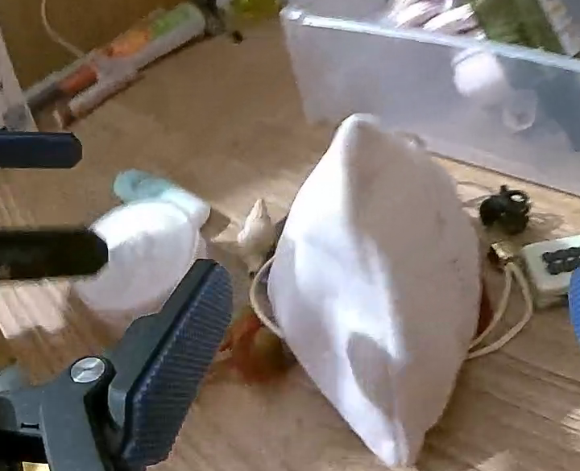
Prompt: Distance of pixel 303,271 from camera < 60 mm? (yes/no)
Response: No

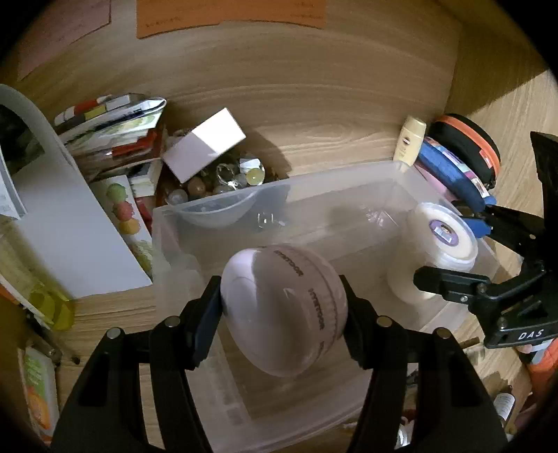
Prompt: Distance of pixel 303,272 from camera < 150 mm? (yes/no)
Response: Yes

